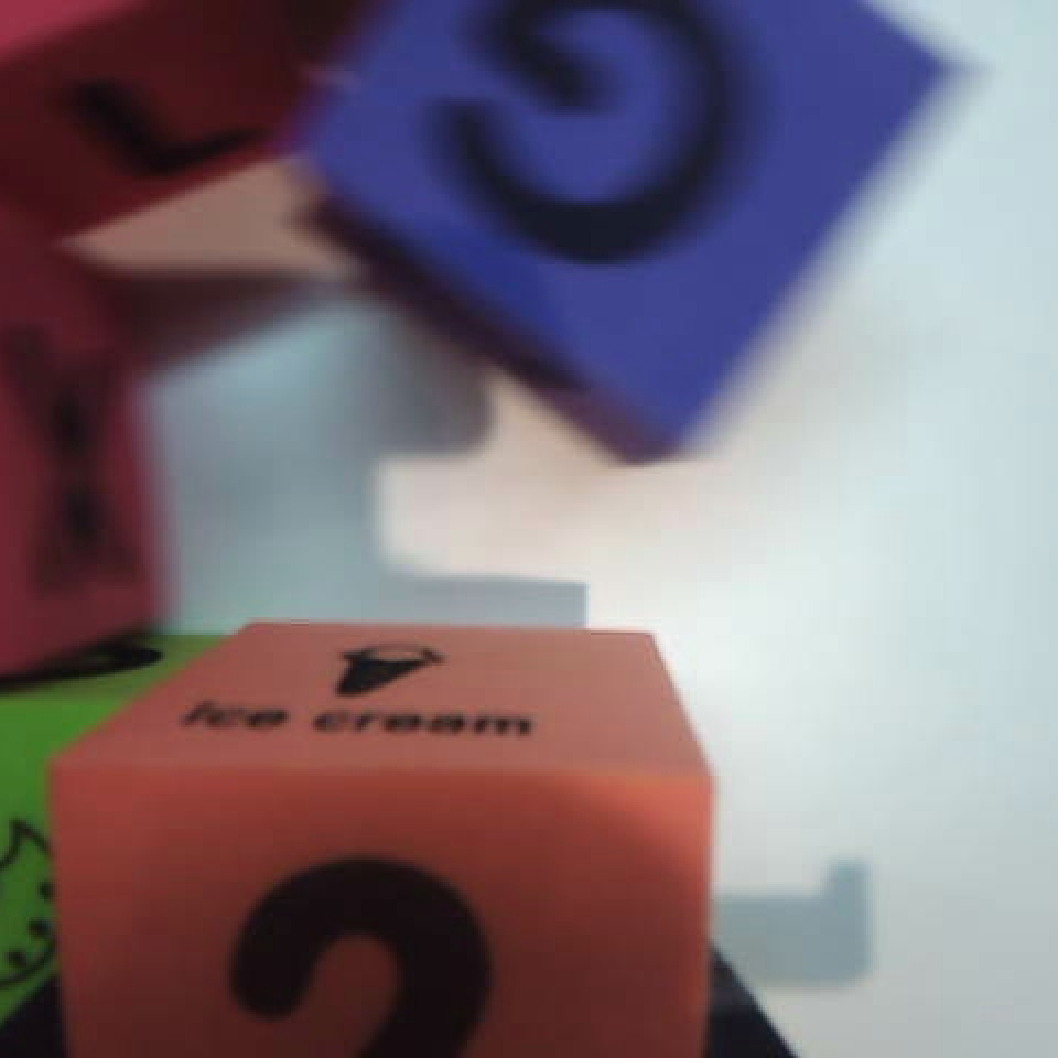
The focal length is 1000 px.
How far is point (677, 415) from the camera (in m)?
0.098
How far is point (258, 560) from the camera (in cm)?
14.8
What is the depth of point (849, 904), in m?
0.151
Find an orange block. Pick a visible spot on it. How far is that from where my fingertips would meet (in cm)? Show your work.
Where the fingertips would meet: at (405, 932), depth: about 9.5 cm
Orange block: at (360, 838), depth: about 7.4 cm
Ahead = object depth - fingertip depth = 7.4 - 9.5 = -2.1 cm
Right of the fingertips: about -0.1 cm
Down from the fingertips: about -1.5 cm
Total distance = sqrt(ahead^2 + right^2 + down^2) = sqrt((-2.1)^2 + (-0.1)^2 + (-1.5)^2) = 2.6 cm
